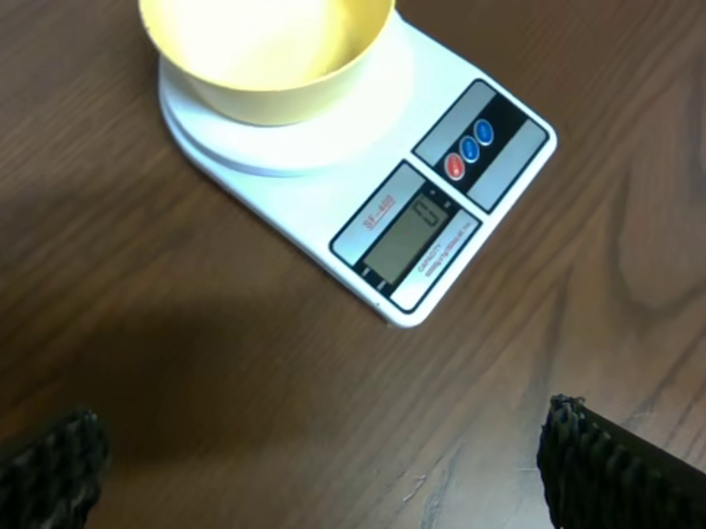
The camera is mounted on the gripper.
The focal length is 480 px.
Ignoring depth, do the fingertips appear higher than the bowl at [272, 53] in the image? no
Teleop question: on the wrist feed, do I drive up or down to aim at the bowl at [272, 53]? up
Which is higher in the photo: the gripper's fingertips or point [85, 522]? the gripper's fingertips
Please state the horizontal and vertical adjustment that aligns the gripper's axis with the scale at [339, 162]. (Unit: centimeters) 0.7 right; 1.0 up
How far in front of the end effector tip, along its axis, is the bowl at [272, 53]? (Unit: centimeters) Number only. 21.0
